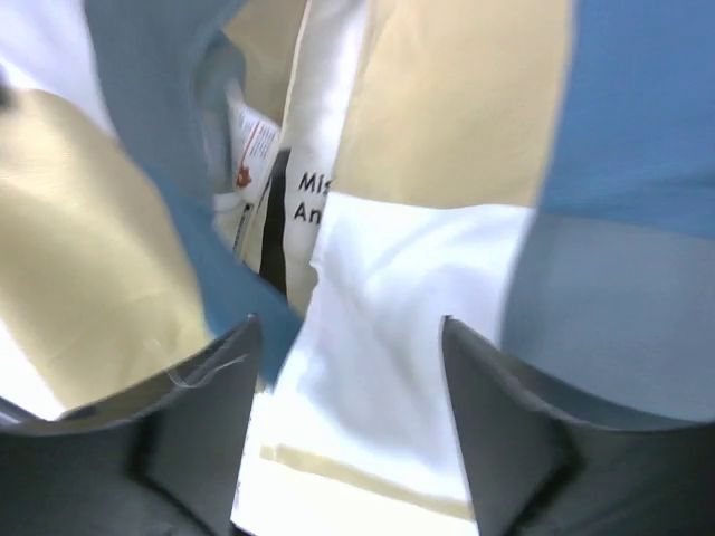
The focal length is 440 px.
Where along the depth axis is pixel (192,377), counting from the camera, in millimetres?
roughly 94mm
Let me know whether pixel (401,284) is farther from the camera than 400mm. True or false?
false
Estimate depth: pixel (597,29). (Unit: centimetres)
roughly 19.5cm
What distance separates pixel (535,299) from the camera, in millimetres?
roughly 202mm
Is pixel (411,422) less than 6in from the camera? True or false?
false
